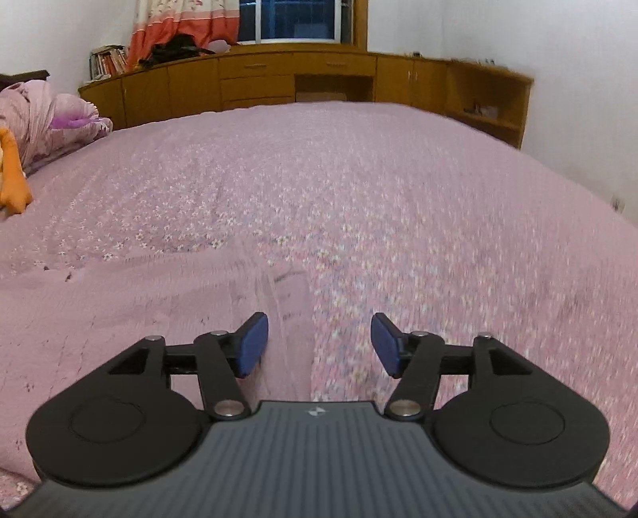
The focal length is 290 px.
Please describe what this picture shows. A black and grey gripper with blue fingertips faces a bed covered in pink floral fabric, with wooden cabinets, a window and a red and cream curtain in the background.
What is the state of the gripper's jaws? Open
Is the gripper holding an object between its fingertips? No, there is nothing between the fingertips.
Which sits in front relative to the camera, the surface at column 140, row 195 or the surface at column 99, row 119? the surface at column 140, row 195
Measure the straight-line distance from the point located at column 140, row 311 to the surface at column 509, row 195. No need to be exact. ~556 mm
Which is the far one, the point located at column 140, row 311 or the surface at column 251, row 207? the surface at column 251, row 207
